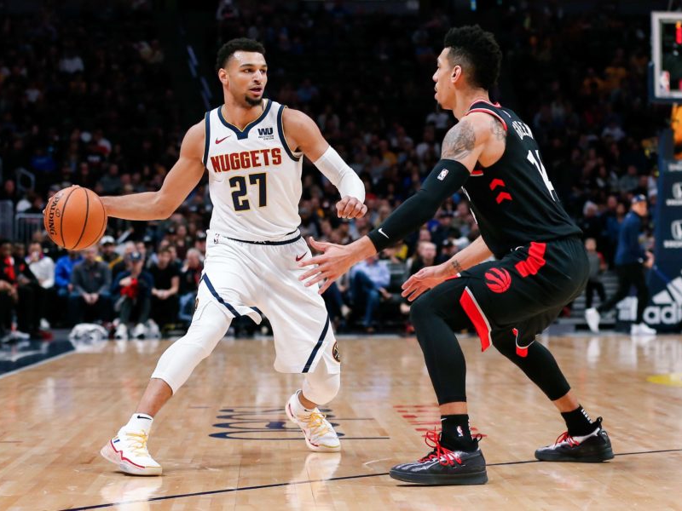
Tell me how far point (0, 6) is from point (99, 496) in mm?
23283

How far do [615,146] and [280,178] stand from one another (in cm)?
1769

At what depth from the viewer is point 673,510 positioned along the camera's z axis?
3.95m

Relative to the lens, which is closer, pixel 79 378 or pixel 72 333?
pixel 79 378

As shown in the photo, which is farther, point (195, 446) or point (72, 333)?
point (72, 333)

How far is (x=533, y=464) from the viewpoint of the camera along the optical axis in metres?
5.03

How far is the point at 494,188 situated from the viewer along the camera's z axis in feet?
15.5

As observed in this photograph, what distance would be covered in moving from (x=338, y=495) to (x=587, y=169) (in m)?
17.5

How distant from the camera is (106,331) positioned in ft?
49.9

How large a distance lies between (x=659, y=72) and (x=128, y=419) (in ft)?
33.6

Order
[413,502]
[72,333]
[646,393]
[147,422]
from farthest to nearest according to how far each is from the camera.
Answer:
1. [72,333]
2. [646,393]
3. [147,422]
4. [413,502]

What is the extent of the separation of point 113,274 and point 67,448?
10.7 meters

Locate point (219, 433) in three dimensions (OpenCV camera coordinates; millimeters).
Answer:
(-770, 1132, 6145)

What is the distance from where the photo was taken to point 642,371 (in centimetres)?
980

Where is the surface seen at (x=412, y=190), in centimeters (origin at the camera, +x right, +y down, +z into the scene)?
(145, -133, 1976)

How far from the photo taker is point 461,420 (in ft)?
15.0

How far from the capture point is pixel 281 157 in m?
5.51

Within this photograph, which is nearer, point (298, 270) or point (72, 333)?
point (298, 270)

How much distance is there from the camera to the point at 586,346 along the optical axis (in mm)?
12996

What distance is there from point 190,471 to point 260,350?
7961 millimetres

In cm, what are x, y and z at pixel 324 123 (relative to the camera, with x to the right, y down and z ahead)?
(-39, -305, 2250)

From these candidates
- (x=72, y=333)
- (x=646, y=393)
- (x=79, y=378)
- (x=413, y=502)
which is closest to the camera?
(x=413, y=502)

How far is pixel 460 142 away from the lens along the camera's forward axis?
4544 millimetres
